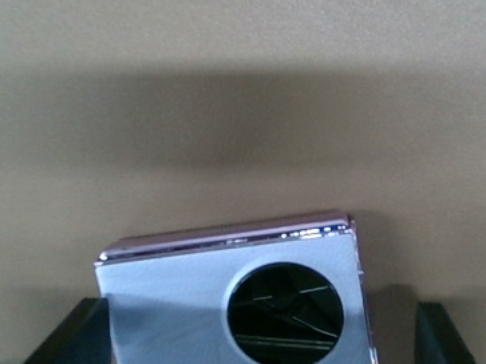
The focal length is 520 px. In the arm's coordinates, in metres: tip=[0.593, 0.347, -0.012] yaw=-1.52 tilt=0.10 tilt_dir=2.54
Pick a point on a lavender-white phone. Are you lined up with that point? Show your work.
Lavender-white phone: at (174, 327)
Going straight down, the gripper lands at: (264, 313)
Error right in the picture ≈ -0.023 m
Error up in the picture ≈ 0.008 m, ignoring height (the point only appears below the landing spot because of the viewpoint)
Picture right, in the arm's axes = (cos(yaw), sin(yaw)) = (cos(-1.52), sin(-1.52)) = (0.051, -0.999)
Picture up, in the arm's axes = (-sin(yaw), cos(yaw)) = (0.999, 0.051)
Move = error right · picture right + error up · picture up = -0.023 · (0.051, -0.999) + 0.008 · (0.999, 0.051) = (0.007, 0.023) m
New position = tip + move = (0.593, 0.347) + (0.007, 0.023) = (0.600, 0.370) m
Length of the move = √(0.007² + 0.023²) = 0.024 m
Lined up (within 0.02 m)? 0.024 ≥ 0.02, so no
